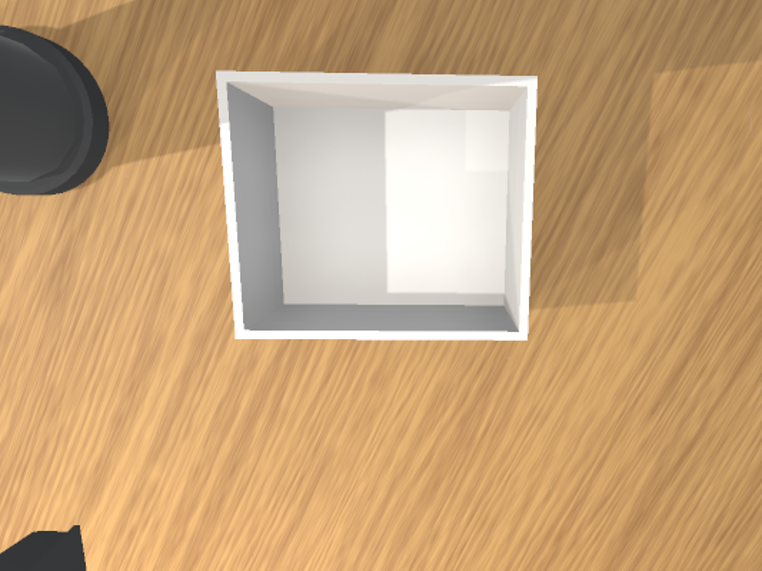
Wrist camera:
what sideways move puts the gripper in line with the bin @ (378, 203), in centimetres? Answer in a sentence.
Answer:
The sideways correction needed to align the end effector with the bin @ (378, 203) is 3.7 centimetres left.
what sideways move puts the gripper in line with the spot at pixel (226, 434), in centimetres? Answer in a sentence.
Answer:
The sideways correction needed to align the end effector with the spot at pixel (226, 434) is 14.2 centimetres left.
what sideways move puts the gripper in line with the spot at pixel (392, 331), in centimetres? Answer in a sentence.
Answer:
The sideways correction needed to align the end effector with the spot at pixel (392, 331) is 2.4 centimetres left.
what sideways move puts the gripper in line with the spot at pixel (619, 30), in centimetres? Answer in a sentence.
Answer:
The sideways correction needed to align the end effector with the spot at pixel (619, 30) is 10.6 centimetres right.
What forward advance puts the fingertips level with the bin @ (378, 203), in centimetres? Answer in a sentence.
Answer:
The axial distance from the jaws to the bin @ (378, 203) is 28.9 centimetres.
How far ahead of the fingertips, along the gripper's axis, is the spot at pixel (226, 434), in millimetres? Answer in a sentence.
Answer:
The along-axis distance from the fingertips to the spot at pixel (226, 434) works out to 290 millimetres.
